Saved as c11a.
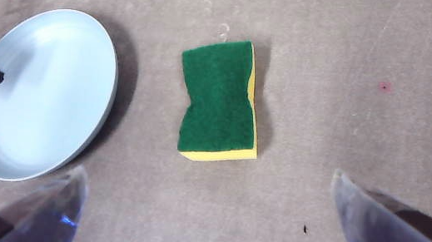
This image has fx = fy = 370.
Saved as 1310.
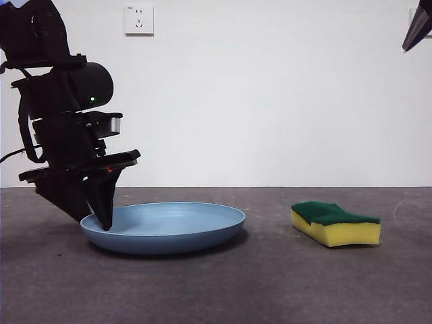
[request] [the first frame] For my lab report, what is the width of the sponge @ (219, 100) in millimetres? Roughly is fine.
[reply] 58
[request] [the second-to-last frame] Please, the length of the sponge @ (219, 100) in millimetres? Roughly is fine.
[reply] 102
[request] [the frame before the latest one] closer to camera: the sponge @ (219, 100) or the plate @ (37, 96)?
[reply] sponge
